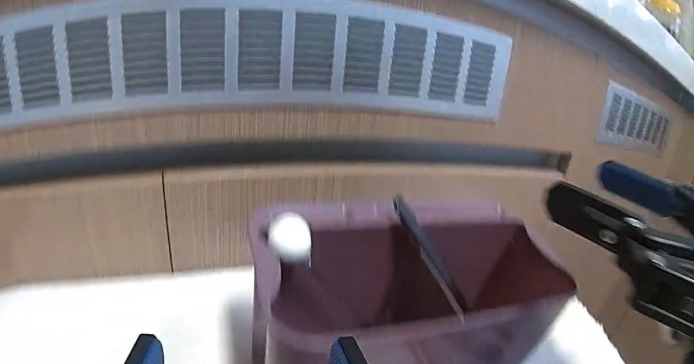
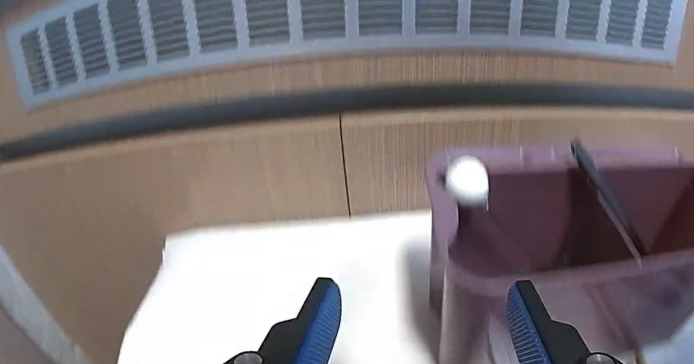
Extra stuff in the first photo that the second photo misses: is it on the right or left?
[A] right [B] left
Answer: [A]
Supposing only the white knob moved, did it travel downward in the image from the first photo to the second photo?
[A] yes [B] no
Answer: [B]
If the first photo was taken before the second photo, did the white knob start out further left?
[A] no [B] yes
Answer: [B]
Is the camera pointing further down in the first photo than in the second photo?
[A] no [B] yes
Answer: [A]
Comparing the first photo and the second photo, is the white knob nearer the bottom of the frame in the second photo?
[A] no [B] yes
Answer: [A]
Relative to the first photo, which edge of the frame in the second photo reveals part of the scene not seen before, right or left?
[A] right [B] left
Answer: [B]
